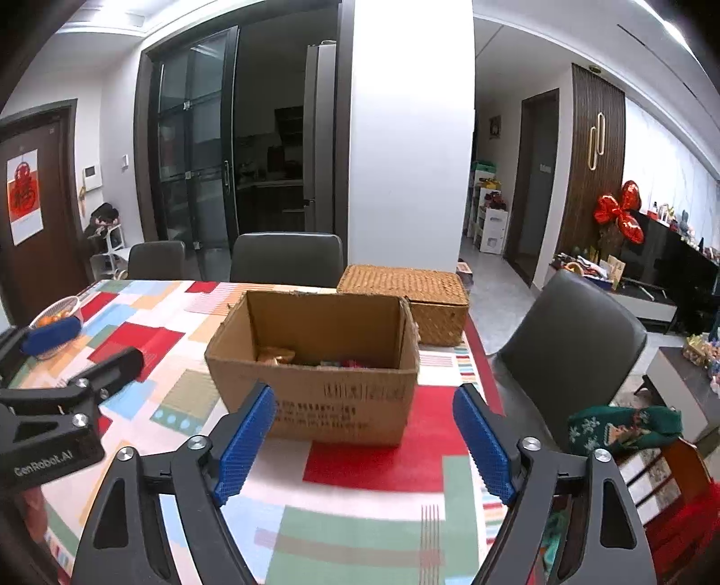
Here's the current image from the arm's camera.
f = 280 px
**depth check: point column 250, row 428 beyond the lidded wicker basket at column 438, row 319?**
No.

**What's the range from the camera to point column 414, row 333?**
31cm.

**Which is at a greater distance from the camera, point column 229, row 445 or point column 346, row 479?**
Point column 346, row 479.

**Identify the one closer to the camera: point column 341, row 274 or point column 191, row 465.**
Point column 191, row 465.

